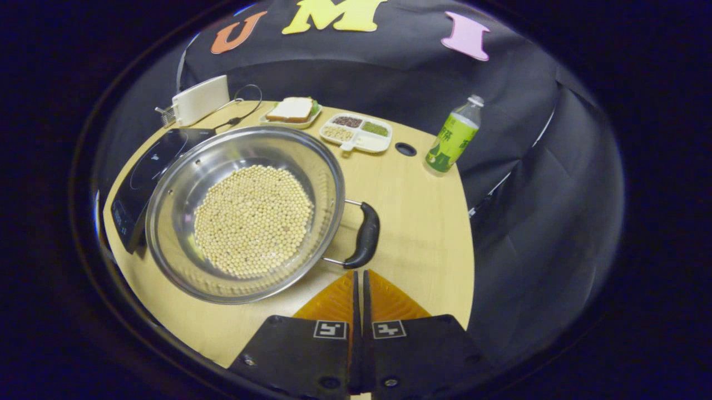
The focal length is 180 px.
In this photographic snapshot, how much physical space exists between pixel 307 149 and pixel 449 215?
273 millimetres

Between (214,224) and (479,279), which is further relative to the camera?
(479,279)

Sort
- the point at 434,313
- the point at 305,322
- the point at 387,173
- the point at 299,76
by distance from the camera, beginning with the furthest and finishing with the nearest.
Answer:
the point at 299,76 → the point at 387,173 → the point at 434,313 → the point at 305,322

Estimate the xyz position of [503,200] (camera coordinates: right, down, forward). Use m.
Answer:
(0.684, -0.019, 0.632)

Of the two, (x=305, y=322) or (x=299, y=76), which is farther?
(x=299, y=76)

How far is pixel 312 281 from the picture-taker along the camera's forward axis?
7.69 inches

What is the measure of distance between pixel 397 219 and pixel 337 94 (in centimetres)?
56.1

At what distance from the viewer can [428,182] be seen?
0.345 metres

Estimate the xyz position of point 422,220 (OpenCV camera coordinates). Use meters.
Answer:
(0.108, 0.030, 0.283)

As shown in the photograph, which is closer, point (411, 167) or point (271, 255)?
point (271, 255)

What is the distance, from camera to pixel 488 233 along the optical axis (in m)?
0.684

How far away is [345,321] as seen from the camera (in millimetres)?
75

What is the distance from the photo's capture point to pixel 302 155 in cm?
24.6

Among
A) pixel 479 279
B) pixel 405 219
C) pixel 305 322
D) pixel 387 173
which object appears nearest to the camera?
pixel 305 322

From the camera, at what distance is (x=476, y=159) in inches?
24.12

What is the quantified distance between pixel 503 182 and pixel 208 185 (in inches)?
42.25

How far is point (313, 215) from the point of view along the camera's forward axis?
23.2cm

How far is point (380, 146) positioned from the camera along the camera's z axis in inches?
14.65

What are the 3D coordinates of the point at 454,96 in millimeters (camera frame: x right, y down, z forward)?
(338, -426, 449)

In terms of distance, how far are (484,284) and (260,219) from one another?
2.686ft

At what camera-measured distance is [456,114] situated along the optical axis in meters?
0.252

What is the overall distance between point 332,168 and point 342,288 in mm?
146

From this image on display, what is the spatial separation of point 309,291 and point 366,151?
0.317m
